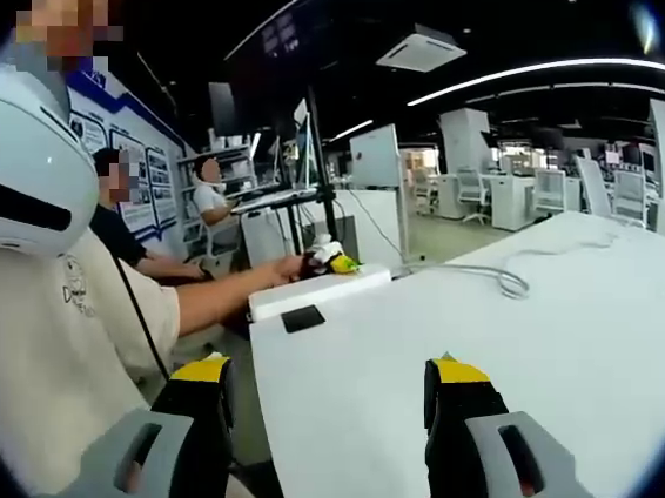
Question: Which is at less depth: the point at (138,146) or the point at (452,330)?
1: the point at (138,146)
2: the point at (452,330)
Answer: 2

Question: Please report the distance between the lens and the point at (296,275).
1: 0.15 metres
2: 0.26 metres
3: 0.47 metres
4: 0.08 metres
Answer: 3

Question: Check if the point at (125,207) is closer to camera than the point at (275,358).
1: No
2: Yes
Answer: 1

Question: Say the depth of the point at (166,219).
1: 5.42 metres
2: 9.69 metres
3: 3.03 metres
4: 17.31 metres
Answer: 3

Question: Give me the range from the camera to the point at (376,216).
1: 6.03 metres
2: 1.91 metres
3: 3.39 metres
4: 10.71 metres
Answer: 2

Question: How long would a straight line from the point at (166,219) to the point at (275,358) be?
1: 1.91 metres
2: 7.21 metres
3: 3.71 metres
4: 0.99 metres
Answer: 3

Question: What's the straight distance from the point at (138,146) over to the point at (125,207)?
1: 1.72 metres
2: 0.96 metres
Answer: 2

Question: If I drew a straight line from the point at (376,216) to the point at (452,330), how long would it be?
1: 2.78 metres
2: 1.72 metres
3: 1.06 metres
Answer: 2

